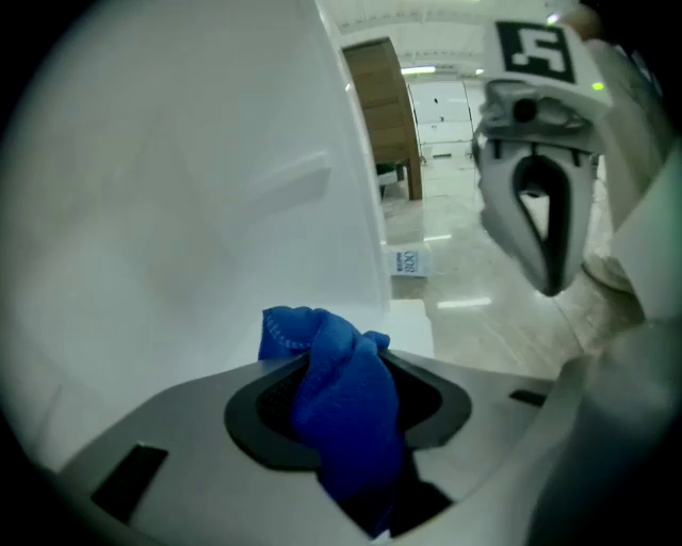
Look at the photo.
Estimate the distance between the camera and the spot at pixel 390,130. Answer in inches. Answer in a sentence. From the lens, the spot at pixel 390,130 is about 20.7 in away.
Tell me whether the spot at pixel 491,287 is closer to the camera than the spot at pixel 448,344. No.
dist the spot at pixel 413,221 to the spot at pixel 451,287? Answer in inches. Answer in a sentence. The actual distance between the spot at pixel 413,221 and the spot at pixel 451,287 is close to 12.7 in.
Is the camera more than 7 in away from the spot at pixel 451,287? Yes.
